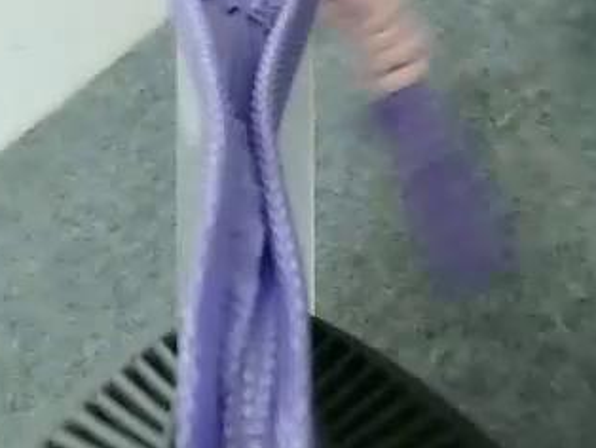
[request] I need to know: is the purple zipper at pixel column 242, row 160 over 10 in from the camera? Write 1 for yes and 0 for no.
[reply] 0
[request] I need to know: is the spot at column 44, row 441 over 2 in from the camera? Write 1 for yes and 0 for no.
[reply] 1
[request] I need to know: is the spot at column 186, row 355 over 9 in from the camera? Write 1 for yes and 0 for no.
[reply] 0
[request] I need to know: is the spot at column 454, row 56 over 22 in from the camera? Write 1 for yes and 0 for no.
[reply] 0
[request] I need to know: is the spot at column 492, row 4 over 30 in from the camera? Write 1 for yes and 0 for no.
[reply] 0
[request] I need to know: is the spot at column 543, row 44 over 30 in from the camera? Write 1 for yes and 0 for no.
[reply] 0
